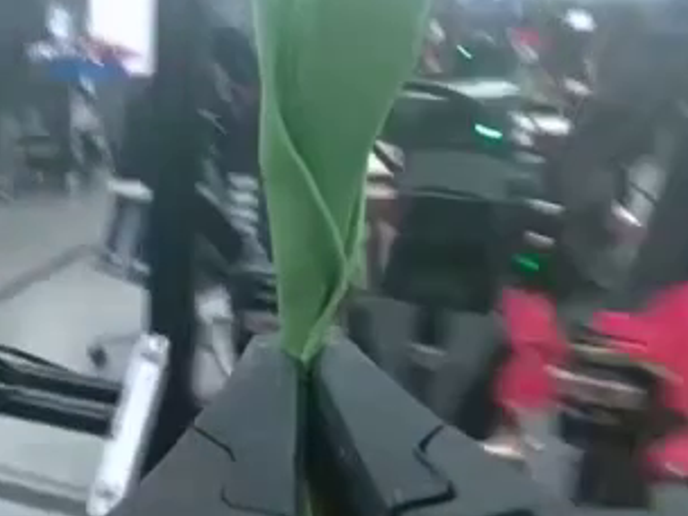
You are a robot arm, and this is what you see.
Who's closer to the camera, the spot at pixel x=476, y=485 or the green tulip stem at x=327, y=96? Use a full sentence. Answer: Of the spot at pixel x=476, y=485 and the green tulip stem at x=327, y=96, the one in front from the camera's view is the spot at pixel x=476, y=485.
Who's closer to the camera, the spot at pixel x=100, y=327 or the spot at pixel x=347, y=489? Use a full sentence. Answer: Of the spot at pixel x=100, y=327 and the spot at pixel x=347, y=489, the one in front from the camera's view is the spot at pixel x=347, y=489.
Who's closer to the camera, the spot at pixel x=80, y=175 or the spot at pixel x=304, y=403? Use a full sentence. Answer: Of the spot at pixel x=80, y=175 and the spot at pixel x=304, y=403, the one in front from the camera's view is the spot at pixel x=304, y=403.
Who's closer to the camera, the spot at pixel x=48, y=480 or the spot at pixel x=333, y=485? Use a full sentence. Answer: Of the spot at pixel x=48, y=480 and the spot at pixel x=333, y=485, the one in front from the camera's view is the spot at pixel x=333, y=485.
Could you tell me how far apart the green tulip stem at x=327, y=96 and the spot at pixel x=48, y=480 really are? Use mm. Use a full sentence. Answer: The distance from the green tulip stem at x=327, y=96 to the spot at pixel x=48, y=480 is 1943 millimeters.
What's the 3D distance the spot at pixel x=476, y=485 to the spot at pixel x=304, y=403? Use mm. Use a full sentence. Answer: The 3D distance between the spot at pixel x=476, y=485 and the spot at pixel x=304, y=403 comes to 26 millimeters.
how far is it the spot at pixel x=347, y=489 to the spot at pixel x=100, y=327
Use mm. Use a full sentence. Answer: The 3D distance between the spot at pixel x=347, y=489 and the spot at pixel x=100, y=327 comes to 2869 millimeters.
